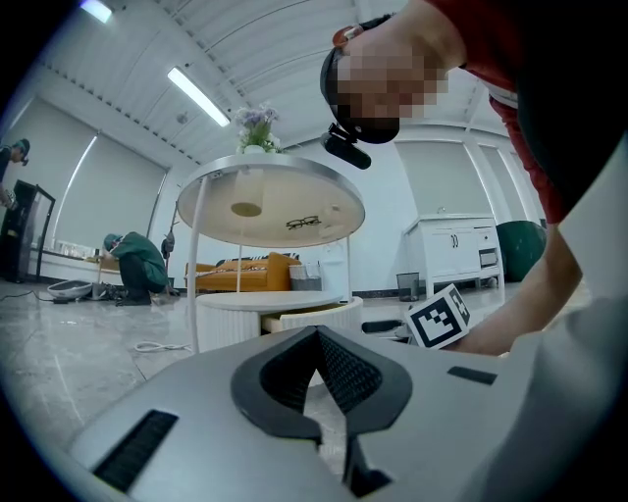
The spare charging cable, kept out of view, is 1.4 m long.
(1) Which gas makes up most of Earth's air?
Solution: Nitrogen makes up most of Earth's air.
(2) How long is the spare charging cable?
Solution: 1.4 m
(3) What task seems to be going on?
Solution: Someone wearing headgear seems to be using hand-held grippers around a low round table.
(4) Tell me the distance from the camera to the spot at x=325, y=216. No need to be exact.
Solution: 48 centimeters
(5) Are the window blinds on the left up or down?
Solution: Down
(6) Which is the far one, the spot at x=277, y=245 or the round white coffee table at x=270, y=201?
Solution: the spot at x=277, y=245
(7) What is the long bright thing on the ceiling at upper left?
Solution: It is a strip light.
